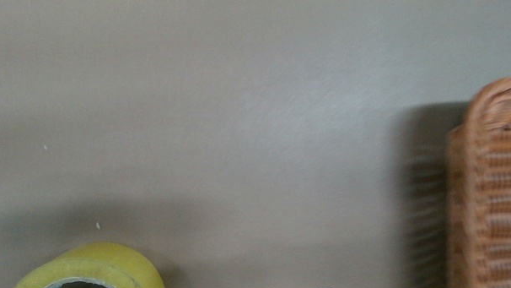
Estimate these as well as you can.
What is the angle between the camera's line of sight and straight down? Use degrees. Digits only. 7
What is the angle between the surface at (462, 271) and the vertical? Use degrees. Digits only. 7
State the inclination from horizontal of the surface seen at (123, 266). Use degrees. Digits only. 89
